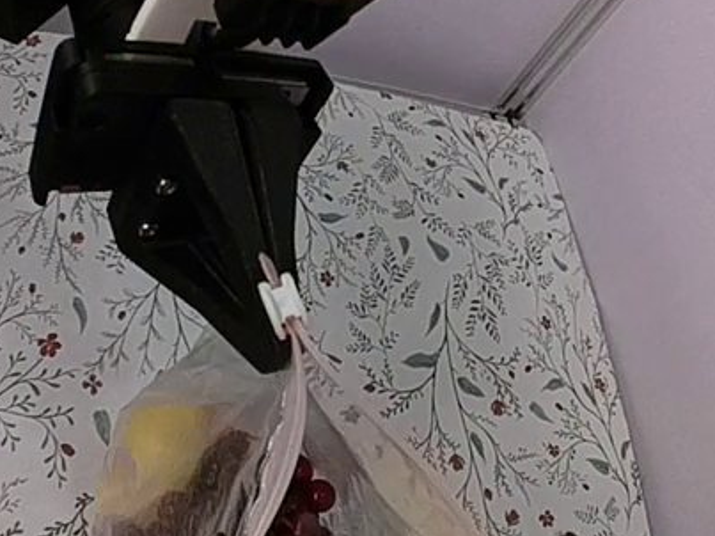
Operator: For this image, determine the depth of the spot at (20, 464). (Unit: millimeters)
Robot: Approx. 371 mm
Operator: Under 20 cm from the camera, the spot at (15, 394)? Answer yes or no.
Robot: No
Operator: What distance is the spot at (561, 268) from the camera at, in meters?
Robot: Approx. 0.679 m
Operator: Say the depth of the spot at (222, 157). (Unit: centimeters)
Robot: Approx. 16.7 cm
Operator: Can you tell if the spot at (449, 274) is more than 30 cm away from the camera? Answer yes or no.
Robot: Yes
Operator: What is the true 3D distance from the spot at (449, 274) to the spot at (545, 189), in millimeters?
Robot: Approx. 226 mm
